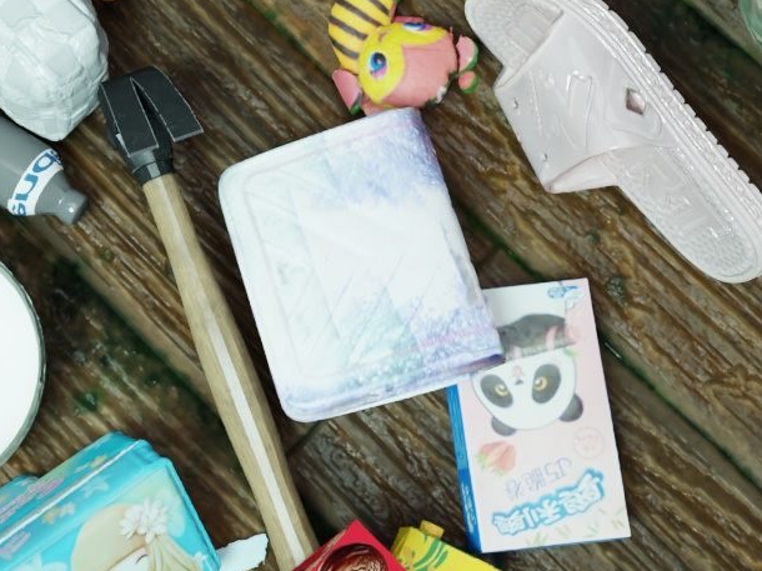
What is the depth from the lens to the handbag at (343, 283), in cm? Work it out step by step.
Edge pixels: (311, 135), (400, 400)
True size across the view: about 16.2 cm
Apparent size = sqrt((400 - 311)^2 + (400 - 135)^2) = 280 px
Focal length: about 1150 px
Depth = focal length * true size / apparent size = 1150 * 16.2 / 280 = 66.5 cm
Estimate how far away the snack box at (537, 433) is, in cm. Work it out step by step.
Edge pixels: (511, 285), (550, 546)
True size across the view: about 15.5 cm
Apparent size = sqrt((550 - 511)^2 + (546 - 285)^2) = 264 px
Depth = focal length * true size / apparent size = 1150 * 15.5 / 264 = 67.5 cm
